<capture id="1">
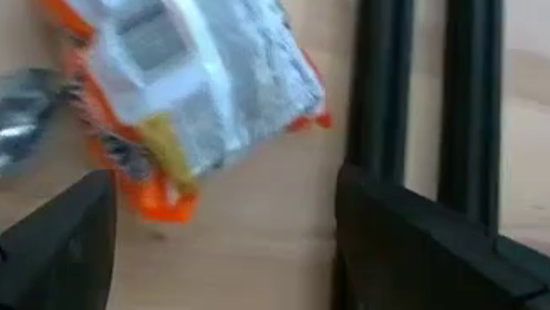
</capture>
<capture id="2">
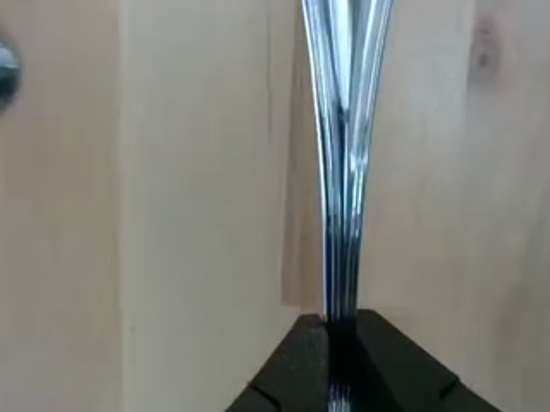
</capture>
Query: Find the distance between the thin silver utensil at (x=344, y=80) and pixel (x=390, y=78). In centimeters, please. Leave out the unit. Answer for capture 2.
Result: 4.8
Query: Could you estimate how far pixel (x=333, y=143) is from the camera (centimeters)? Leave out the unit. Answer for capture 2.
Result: 10.0
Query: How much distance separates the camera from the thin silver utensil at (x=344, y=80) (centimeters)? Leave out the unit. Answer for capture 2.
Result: 9.8
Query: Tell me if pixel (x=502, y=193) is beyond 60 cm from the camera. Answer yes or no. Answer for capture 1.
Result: No
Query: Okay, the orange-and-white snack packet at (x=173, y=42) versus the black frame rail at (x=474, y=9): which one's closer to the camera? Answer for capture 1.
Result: orange-and-white snack packet
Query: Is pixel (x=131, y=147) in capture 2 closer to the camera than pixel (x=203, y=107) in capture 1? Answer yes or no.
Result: Yes
